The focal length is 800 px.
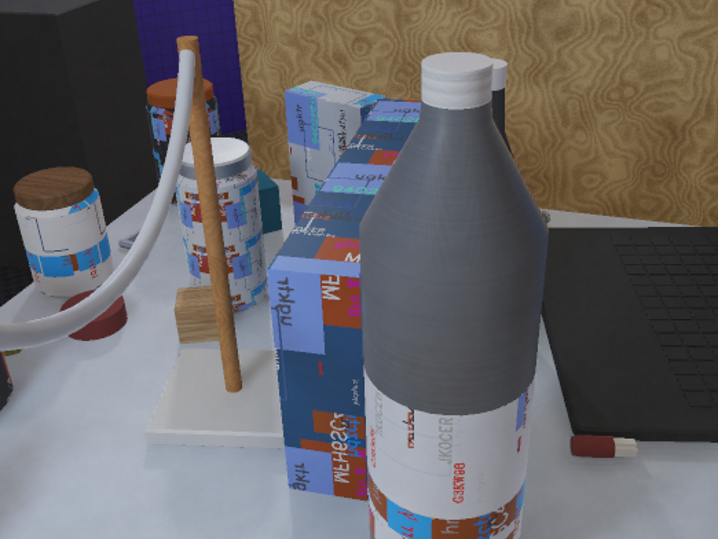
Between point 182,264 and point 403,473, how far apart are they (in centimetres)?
47.9

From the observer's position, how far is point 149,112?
35.36 inches

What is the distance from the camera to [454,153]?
0.339 m

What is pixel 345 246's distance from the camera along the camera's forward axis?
482 millimetres

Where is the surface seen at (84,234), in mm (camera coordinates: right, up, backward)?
(-260, 33, -749)

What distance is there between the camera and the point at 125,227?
2.970ft

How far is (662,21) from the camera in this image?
973 mm

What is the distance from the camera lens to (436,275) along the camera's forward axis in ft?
1.124

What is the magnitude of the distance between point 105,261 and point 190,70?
35.1 cm

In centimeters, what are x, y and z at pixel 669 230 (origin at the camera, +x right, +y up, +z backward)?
(31.9, 4.1, -83.4)

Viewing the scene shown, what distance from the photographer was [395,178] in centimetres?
35.7

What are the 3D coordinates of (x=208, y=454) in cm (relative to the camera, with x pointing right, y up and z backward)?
(-11.0, -13.5, -58.3)

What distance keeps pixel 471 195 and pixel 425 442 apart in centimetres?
12.7

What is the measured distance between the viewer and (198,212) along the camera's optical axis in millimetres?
686

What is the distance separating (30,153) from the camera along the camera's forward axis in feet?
7.168
